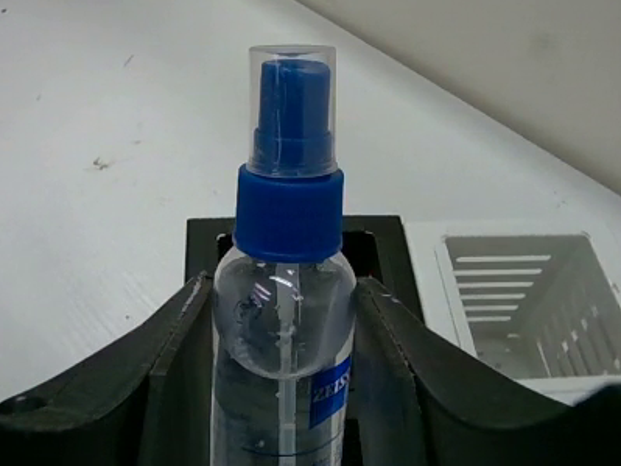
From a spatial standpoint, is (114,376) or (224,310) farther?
(224,310)

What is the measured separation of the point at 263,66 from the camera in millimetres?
114

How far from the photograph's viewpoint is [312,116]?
0.378ft

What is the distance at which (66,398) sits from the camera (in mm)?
75

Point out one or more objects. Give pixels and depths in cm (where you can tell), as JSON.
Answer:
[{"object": "white bin", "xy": [536, 301], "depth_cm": 34.6}, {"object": "clear bottle", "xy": [284, 363]}]

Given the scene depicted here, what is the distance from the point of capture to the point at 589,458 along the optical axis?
0.124ft

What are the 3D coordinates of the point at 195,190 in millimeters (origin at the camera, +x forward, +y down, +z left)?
(474, -33, 90)

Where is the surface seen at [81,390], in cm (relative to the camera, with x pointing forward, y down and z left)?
(7.9, 2.0, 3.0)

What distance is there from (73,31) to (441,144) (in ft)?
1.21

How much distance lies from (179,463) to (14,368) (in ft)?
1.07

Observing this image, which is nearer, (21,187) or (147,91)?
(21,187)

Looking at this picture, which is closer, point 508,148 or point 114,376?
point 114,376

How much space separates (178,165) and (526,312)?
28.3cm

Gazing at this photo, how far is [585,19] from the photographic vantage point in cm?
44.7

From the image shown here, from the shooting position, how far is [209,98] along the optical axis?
0.54 m

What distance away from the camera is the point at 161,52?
0.57 m

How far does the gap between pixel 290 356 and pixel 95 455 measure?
0.232 ft

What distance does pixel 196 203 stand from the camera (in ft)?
1.53
